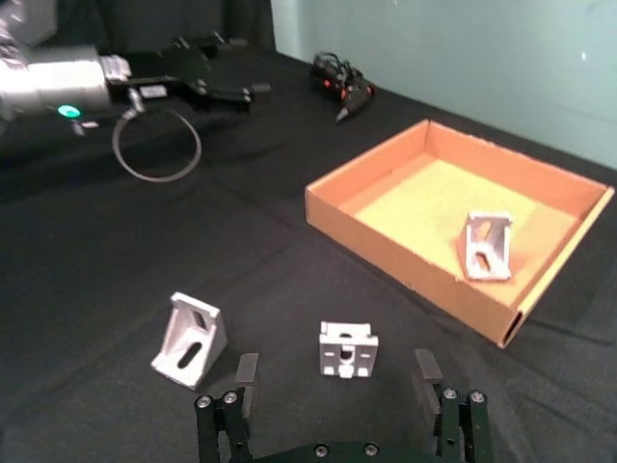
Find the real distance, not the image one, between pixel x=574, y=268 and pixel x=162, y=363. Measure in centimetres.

34.2 cm

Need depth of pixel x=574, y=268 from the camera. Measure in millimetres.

327 mm

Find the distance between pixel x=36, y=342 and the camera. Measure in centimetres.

27.5 cm

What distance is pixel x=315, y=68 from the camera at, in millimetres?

590 mm

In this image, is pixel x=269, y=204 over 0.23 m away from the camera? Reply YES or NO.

YES

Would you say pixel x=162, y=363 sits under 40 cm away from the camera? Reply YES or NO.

YES

